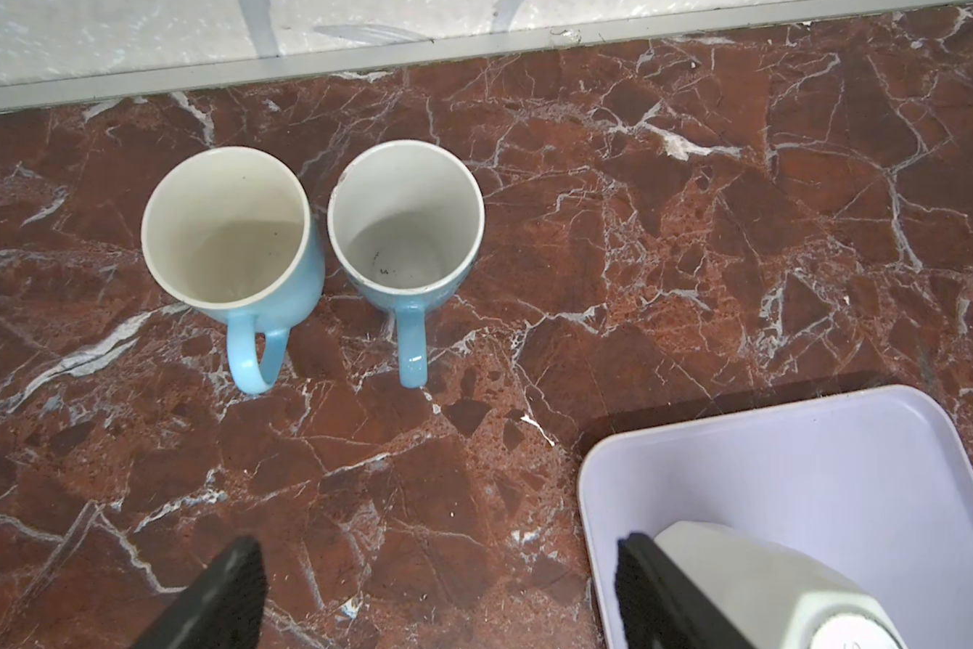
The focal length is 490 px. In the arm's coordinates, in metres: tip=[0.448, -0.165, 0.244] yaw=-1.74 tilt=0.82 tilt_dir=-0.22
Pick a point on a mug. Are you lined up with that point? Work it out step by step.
Mug: at (233, 181)
Spot straight below the gripper: (415, 502)
Gap right in the picture: about -0.107 m
Gap up in the picture: about 0.163 m
Picture right, in the arm's axes = (cos(yaw), sin(yaw)) = (cos(-1.74), sin(-1.74)) = (-0.168, -0.986)
Picture up, in the arm's axes = (-sin(yaw), cos(yaw)) = (0.986, -0.168)
Move = gap right * picture right + gap up * picture up = -0.107 * (-0.168, -0.986) + 0.163 * (0.986, -0.168) = (0.179, 0.078) m
Target = tip + move = (0.448, -0.165) + (0.179, 0.078) = (0.627, -0.087) m
Length of the move = sqrt(0.179^2 + 0.078^2) = 0.195 m
Lined up (within 0.02 m)? 0.195 >= 0.02, so no
